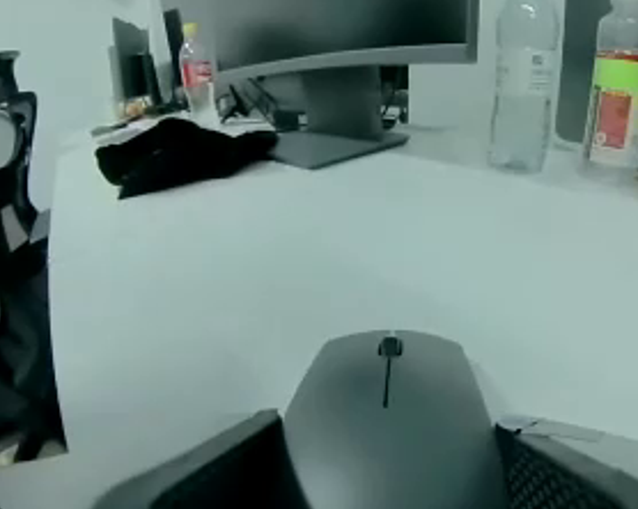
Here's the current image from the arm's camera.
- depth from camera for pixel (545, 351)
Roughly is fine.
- 13 cm
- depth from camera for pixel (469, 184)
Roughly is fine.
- 31 cm
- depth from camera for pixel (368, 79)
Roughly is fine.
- 42 cm
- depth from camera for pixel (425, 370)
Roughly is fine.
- 10 cm
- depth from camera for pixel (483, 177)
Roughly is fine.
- 32 cm
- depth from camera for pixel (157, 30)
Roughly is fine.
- 174 cm
